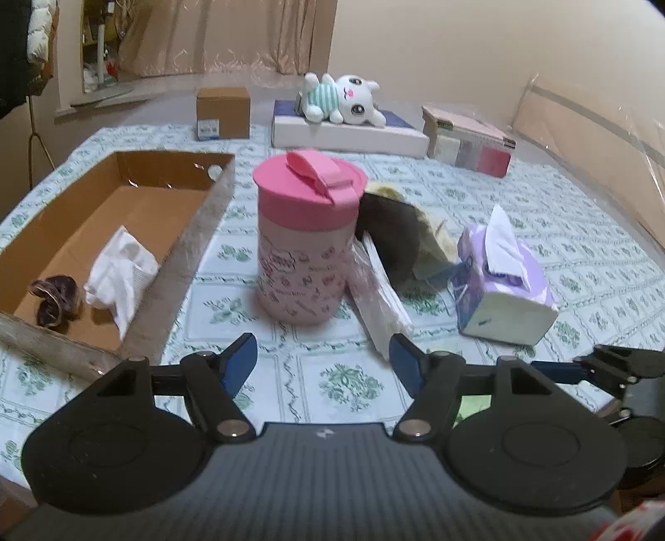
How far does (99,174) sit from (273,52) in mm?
1918

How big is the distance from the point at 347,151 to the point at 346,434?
0.656 metres

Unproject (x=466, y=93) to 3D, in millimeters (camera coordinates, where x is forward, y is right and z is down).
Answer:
(1437, 802, -960)

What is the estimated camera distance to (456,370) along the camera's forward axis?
86mm

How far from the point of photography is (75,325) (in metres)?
0.228

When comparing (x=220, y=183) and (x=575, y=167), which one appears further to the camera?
(x=575, y=167)

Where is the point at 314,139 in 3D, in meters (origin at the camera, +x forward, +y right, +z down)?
(0.624, -0.021, -0.263)

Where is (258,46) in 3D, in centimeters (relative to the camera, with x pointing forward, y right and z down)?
(171.9, -45.7, -148.9)

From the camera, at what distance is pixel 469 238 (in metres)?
0.336

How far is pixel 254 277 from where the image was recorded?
32.5 centimetres

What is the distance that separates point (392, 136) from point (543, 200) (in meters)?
0.434

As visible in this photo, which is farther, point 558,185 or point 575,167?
point 575,167

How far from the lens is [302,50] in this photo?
172.0cm

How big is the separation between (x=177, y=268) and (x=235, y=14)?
214.1cm

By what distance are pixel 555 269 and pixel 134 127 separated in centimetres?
101.2

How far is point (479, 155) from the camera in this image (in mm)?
689

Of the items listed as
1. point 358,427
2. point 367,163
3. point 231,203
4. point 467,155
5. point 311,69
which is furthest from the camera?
point 311,69

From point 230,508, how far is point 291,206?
0.193 meters

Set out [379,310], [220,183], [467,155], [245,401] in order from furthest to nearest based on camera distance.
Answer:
[467,155] → [220,183] → [379,310] → [245,401]

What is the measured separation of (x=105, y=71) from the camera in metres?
1.334

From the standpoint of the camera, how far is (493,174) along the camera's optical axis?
27.96 inches

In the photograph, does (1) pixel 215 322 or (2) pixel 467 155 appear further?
(2) pixel 467 155

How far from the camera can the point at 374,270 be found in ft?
0.898
